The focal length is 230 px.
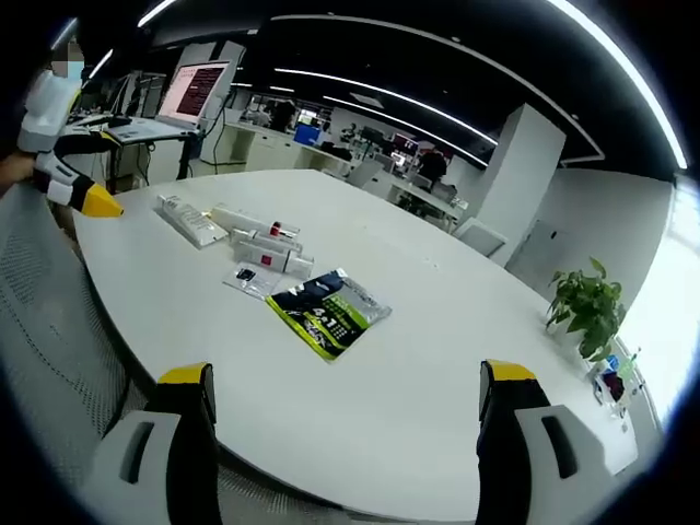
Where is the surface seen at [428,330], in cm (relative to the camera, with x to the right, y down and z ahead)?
(13.4, 11.3, 35.3)

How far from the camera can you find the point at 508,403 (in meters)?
0.059

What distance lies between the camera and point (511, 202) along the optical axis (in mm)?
2243

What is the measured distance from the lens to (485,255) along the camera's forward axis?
132.9 cm

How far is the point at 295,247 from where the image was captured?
0.364 m

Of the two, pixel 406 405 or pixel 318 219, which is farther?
pixel 318 219

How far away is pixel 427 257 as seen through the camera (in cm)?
66.1

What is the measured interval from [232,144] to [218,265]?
3.784 meters

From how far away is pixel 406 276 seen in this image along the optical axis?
49.3 centimetres

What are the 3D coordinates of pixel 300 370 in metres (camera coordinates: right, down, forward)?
(-0.048, 0.111, 0.216)

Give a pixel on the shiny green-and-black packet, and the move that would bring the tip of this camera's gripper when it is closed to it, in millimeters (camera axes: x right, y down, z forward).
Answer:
[328,310], offset (-36, 8, 177)

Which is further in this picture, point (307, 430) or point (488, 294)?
point (488, 294)

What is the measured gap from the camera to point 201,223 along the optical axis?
334 mm

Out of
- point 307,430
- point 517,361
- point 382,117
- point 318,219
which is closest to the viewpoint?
point 307,430

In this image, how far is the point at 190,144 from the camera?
59.0cm

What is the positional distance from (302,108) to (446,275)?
20.073 feet

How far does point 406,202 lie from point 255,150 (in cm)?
236.9

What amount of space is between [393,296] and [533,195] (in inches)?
116.03
